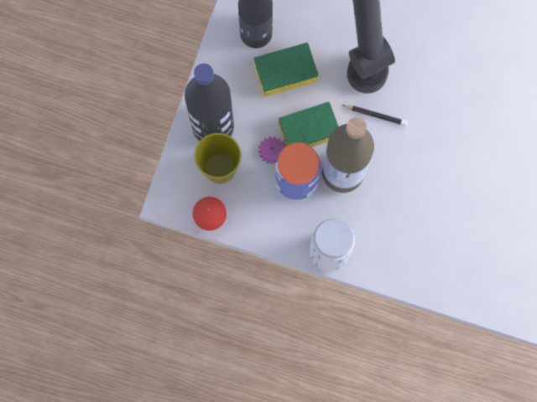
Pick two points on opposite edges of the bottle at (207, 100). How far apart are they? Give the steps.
Real size ≈ 7.2 cm
Edges: (186, 104), (230, 97)
Apparent size = sqrt((230 - 186)^2 + (104 - 97)^2) = 45 px
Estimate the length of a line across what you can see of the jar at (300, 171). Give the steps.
Real size ≈ 7.3 cm
Edges: (275, 171), (319, 171)
Apparent size = 319 - 275 = 44 px
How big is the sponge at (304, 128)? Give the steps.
Real size ≈ 9.9 cm
Edges: (282, 136), (335, 119)
Apparent size = sqrt((335 - 282)^2 + (136 - 119)^2) = 56 px
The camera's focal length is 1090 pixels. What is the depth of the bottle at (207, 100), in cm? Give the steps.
Distance from the camera = focal length * real size / apparent size = 1090 * 7.2 / 45 = 174.4 cm
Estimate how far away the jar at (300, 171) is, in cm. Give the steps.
Distance from the camera = focal length * real size / apparent size = 1090 * 7.3 / 44 = 180.8 cm
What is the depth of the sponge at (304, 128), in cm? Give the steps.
Distance from the camera = focal length * real size / apparent size = 1090 * 9.9 / 56 = 192.7 cm
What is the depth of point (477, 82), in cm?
198.7
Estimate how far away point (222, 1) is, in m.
2.02
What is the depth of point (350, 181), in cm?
185.4
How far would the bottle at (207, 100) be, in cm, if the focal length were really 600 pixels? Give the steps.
Distance from the camera = focal length * real size / apparent size = 600 * 7.2 / 45 = 96.0 cm
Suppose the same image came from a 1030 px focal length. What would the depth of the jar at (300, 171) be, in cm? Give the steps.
Distance from the camera = focal length * real size / apparent size = 1030 * 7.3 / 44 = 170.9 cm
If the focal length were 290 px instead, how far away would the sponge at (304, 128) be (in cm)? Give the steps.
Distance from the camera = focal length * real size / apparent size = 290 * 9.9 / 56 = 51.3 cm
